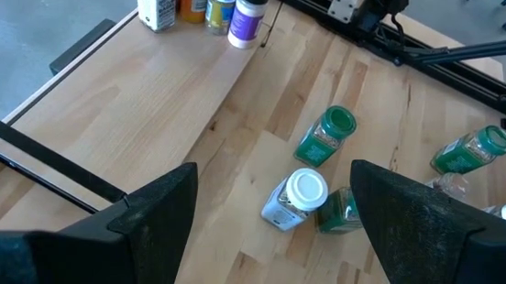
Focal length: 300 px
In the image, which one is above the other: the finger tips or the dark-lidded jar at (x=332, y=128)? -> the dark-lidded jar at (x=332, y=128)
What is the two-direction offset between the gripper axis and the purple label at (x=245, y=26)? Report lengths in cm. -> 0.9 cm left and 3.8 cm up
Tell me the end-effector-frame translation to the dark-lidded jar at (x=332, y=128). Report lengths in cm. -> 10.1 cm right, 8.2 cm down and 25.5 cm forward
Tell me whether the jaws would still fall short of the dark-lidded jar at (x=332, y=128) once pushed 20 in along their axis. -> no
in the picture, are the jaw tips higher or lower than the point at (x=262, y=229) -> higher
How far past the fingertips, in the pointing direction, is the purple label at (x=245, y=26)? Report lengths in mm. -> 382 mm
